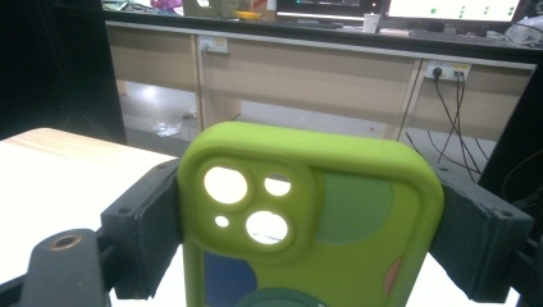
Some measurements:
Input: Is point (391, 62) located more distant from the camera compared to point (219, 85)?
1: No 2: Yes
Output: 1
Input: Compute the norm of the vector from point (529, 91) to point (219, 85).
1: 38.5 inches 2: 54.8 inches 3: 27.1 inches 4: 77.9 inches
Output: 2
Input: Depth-wise, point (149, 237) or point (473, 74): which comes first?
1: point (149, 237) 2: point (473, 74)
Output: 1
Input: What's the depth of point (434, 49) in this frame?
1: 9.4 inches 2: 14.9 inches 3: 37.7 inches 4: 23.7 inches
Output: 3
Input: For this image, is point (529, 91) less than 18 inches away from the camera?
1: No 2: Yes
Output: 1
